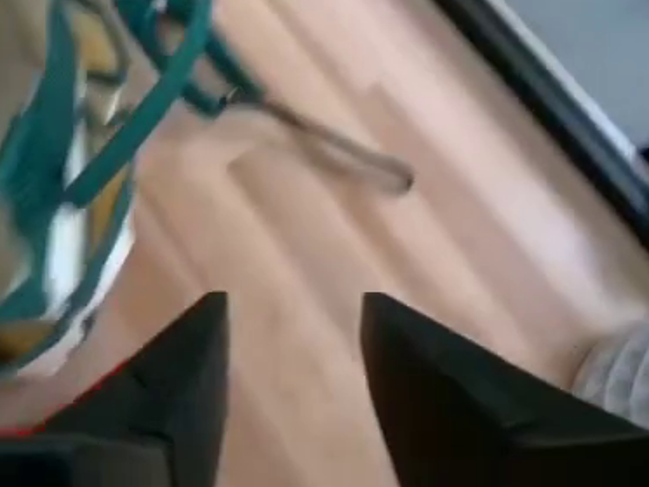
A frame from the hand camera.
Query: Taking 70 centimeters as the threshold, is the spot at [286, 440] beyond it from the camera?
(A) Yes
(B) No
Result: B
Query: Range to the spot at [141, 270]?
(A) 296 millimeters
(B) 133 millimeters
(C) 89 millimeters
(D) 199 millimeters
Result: A
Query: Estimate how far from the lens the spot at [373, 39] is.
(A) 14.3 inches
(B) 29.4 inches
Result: A
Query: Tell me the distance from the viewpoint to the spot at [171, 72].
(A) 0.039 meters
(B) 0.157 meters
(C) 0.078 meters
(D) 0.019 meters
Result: B
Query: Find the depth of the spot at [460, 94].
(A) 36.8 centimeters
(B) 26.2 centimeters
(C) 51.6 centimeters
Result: A
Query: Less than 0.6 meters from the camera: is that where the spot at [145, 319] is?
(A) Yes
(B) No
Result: A
